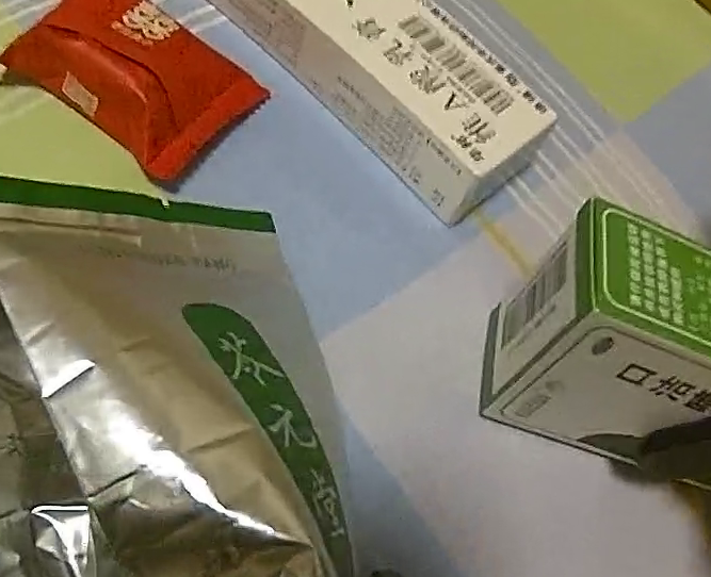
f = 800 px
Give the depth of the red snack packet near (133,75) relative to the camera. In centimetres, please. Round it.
20 centimetres
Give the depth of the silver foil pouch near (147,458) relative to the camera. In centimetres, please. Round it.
12 centimetres
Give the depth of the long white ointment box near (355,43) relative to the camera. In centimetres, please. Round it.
21 centimetres
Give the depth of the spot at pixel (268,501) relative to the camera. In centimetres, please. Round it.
12 centimetres
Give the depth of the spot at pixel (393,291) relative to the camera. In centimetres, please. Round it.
21 centimetres
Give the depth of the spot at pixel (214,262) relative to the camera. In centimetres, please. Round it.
16 centimetres
